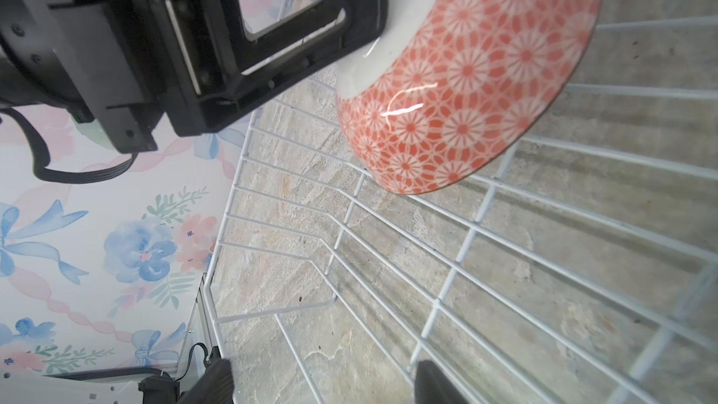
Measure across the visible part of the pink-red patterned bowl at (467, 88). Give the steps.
True span ≈ 6.0 cm
Edges: (388, 15), (546, 107)
Apparent span = sqrt((546 - 388)^2 + (107 - 15)^2) = 183 px
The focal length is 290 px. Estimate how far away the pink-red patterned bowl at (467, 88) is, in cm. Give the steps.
Depth = focal length * true span / apparent span = 290 * 6.0 / 183 = 9.5 cm
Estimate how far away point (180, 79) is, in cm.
9.5
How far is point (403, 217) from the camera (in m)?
0.24
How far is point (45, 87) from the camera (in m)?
0.11
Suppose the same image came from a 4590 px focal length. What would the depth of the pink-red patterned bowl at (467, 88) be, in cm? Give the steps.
Depth = focal length * true span / apparent span = 4590 * 6.0 / 183 = 150.5 cm
